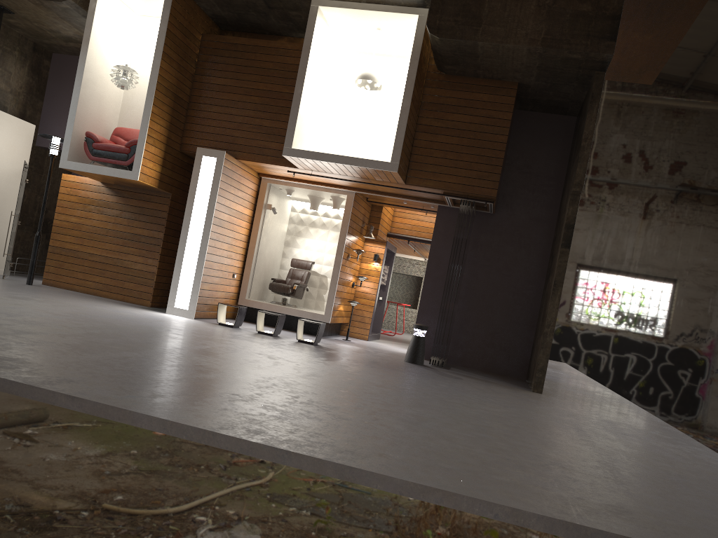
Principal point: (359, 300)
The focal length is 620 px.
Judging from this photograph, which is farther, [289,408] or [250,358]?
[250,358]

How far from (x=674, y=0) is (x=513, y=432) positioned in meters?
9.98

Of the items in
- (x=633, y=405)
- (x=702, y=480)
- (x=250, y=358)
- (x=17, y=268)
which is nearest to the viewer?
(x=702, y=480)

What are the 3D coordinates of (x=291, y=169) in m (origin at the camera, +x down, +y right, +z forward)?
(-2.45, -1.27, 11.66)

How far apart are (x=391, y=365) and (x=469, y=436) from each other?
4.60m

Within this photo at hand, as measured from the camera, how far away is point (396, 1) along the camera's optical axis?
9972 millimetres

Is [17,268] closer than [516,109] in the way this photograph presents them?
No

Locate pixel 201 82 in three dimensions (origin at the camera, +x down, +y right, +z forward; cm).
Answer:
(-417, -301, 1189)

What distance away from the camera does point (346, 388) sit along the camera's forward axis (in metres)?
6.55

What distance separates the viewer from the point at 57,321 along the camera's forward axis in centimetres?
747

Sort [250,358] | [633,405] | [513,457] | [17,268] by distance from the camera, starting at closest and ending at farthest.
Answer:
1. [513,457]
2. [250,358]
3. [633,405]
4. [17,268]

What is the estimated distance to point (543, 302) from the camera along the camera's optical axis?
11075 millimetres

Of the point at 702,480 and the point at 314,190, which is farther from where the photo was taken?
the point at 314,190

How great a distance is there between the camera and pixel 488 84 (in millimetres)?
10709

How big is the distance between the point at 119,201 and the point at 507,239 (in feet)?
24.9

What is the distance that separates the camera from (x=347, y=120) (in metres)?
12.0

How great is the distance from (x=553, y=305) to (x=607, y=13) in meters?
4.34

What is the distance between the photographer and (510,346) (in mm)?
11856

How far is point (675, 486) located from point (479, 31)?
23.5ft

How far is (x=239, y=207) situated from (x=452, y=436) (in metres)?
8.27

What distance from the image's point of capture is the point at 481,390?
28.5 ft

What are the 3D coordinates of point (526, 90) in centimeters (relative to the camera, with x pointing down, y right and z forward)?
(-368, 294, 1092)

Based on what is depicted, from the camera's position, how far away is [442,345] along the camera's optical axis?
1096 centimetres
